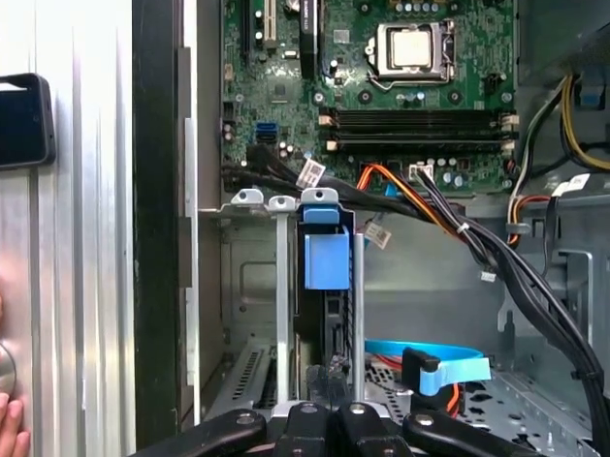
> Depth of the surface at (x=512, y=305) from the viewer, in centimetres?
approx. 28.1 cm
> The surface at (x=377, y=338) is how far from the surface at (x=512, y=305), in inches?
approx. 4.5 in
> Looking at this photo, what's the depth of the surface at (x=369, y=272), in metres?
approx. 0.344 m
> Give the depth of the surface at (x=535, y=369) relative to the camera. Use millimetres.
approx. 299 mm
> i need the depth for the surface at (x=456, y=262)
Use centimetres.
approx. 34.3 cm
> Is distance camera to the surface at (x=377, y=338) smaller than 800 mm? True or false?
true
